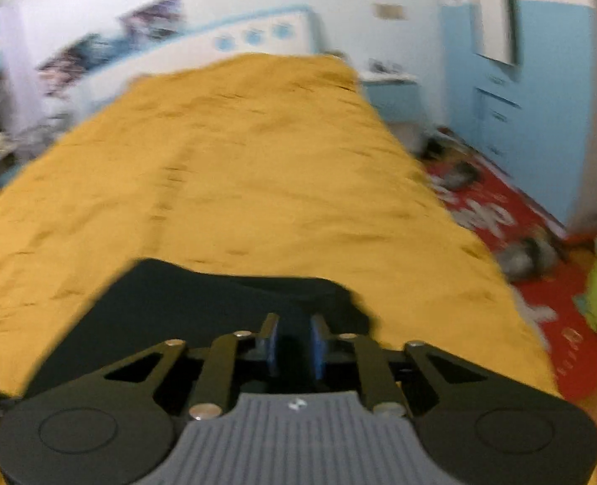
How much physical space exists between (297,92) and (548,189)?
104.4 centimetres

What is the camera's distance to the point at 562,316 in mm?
733

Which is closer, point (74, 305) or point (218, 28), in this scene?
point (74, 305)

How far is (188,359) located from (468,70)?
70.95 inches

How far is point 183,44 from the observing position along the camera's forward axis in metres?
1.446

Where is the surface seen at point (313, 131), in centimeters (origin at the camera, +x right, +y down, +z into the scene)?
(3.0, -23.1, 63.2)

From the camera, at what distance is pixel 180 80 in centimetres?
123.7

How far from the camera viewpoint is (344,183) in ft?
1.351

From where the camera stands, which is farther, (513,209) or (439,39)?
(439,39)

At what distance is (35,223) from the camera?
0.578 metres

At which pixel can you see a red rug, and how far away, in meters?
(540, 295), 0.827 meters

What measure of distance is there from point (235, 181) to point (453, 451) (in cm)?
47.8

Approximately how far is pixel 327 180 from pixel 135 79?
174.5cm

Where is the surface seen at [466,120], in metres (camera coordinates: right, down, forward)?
(0.950, -0.694, 1.518)

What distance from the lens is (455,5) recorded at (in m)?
1.166

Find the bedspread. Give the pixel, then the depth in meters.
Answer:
(260, 167), 0.511 meters

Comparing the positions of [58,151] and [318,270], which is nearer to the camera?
[318,270]

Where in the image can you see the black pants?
(202, 300)

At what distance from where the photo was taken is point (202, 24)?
141.1 cm

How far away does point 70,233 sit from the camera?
1.549 ft
